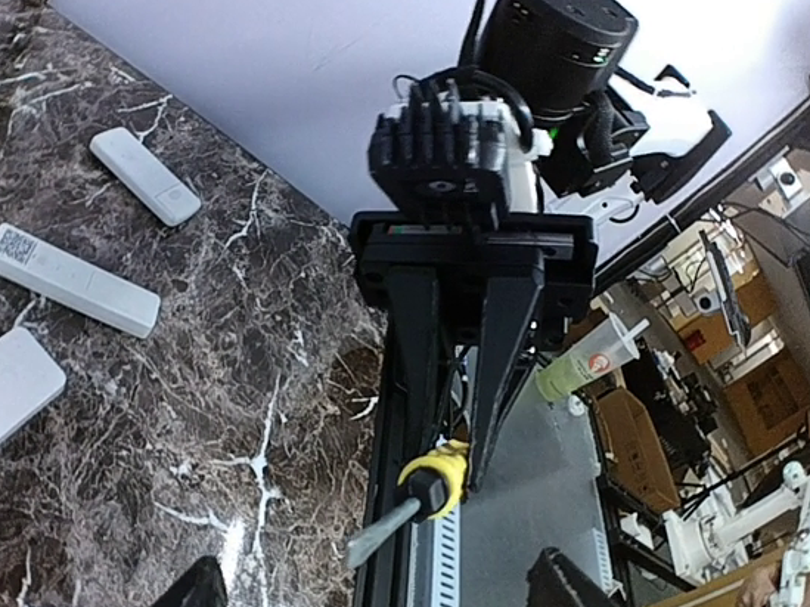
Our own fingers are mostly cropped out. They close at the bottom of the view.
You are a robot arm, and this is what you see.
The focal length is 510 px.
Sighting down the gripper, is the screwdriver at [431, 480] within 4 cm of that line?
Answer:
yep
Looking at this frame, how far are the fingertips from the white remote at [18, 257]? A rough figure will do.
Answer:
36 cm
what depth is the screwdriver at [431, 480] at
A rough figure will do.
Answer:
14 cm
